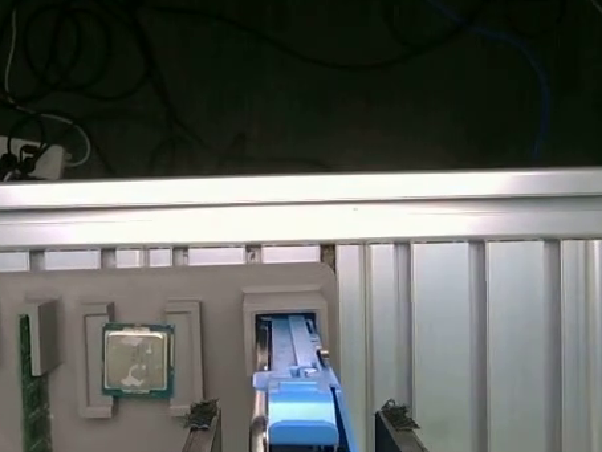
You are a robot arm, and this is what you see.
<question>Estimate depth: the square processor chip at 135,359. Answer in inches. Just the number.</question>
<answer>10.2</answer>
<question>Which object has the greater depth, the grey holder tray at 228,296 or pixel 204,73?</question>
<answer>pixel 204,73</answer>
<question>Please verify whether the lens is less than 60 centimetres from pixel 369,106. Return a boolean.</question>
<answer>false</answer>
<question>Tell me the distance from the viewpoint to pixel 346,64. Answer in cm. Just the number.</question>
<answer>110.0</answer>
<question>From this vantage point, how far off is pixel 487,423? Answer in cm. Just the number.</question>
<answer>29.1</answer>
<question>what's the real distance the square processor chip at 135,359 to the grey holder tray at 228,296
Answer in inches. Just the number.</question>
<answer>2.2</answer>
